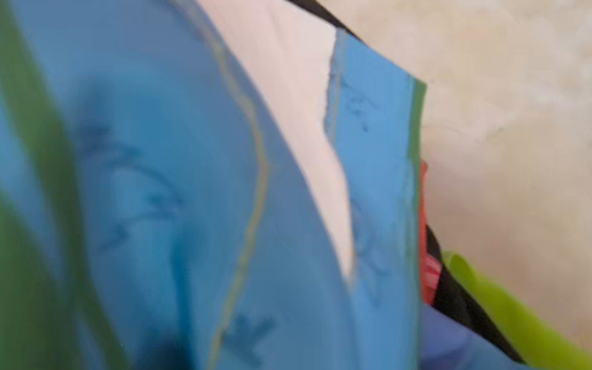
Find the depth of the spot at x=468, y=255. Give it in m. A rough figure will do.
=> 0.19 m
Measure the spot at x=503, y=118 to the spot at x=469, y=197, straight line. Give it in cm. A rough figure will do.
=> 4 cm
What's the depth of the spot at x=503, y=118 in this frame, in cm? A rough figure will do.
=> 21 cm
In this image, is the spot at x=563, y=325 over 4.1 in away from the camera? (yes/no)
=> Yes
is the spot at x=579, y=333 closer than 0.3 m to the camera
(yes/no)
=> Yes
